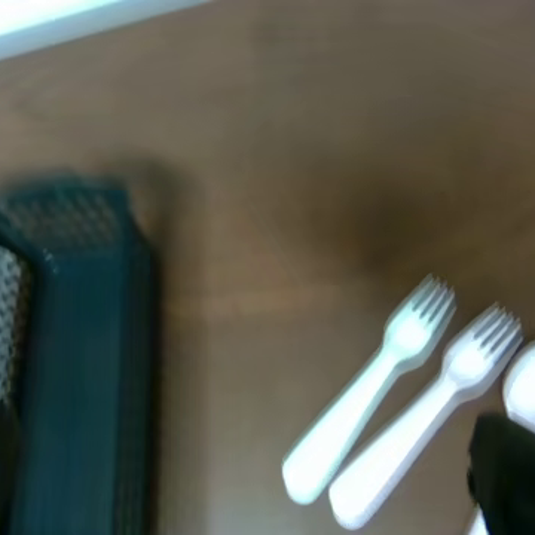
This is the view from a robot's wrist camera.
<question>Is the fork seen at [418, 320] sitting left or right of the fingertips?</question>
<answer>Confirmed: right.</answer>
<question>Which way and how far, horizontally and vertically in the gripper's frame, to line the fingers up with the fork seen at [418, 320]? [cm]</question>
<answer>Move 11.7 centimetres to the right and 9.5 centimetres down.</answer>
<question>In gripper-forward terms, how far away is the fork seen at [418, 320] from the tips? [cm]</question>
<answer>Close to 20.6 centimetres.</answer>
